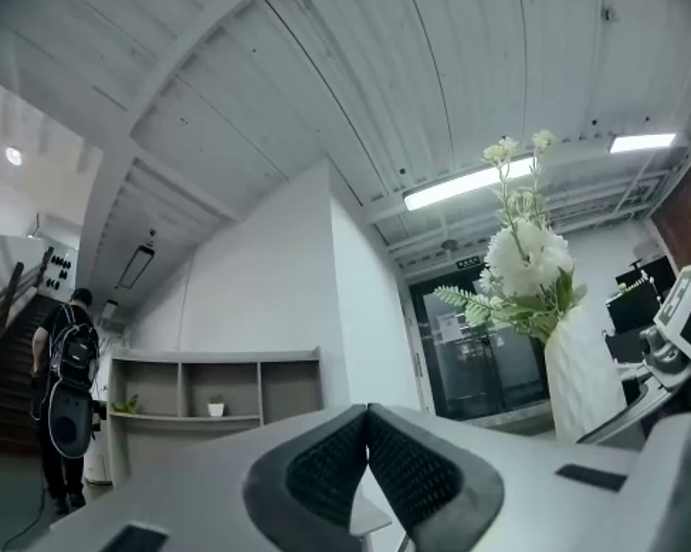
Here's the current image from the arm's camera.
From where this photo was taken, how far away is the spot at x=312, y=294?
4 feet
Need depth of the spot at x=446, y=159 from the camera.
6 feet
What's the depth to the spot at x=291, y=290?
4 feet
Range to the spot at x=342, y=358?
3 feet
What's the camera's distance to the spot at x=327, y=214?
5 feet
